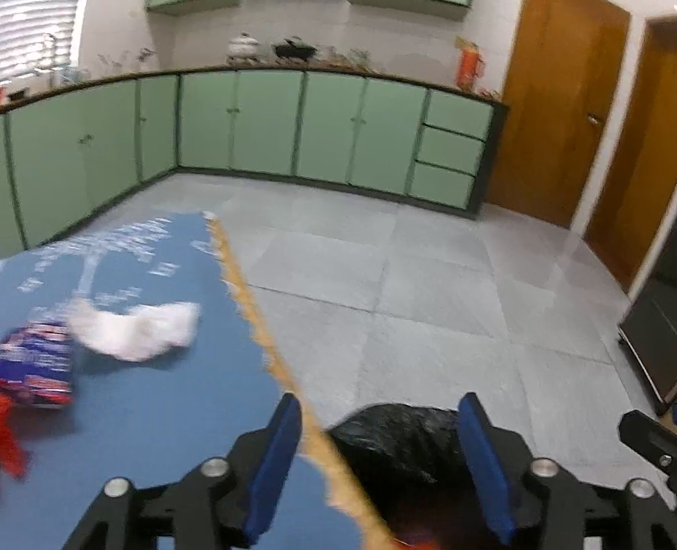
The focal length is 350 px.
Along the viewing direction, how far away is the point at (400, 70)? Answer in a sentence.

The depth at the point at (400, 70) is 221.3cm.

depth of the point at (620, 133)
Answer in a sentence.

The point at (620, 133) lies at roughly 183.3cm from the camera.

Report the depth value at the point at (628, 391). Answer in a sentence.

The camera sees the point at (628, 391) at a depth of 90.6cm.

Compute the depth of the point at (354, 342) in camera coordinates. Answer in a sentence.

From the look of it, the point at (354, 342) is 103.3cm from the camera.

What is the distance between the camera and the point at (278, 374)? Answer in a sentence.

The camera sees the point at (278, 374) at a depth of 25.0cm.

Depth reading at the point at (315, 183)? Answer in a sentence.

The point at (315, 183) has a depth from the camera of 223.4cm.

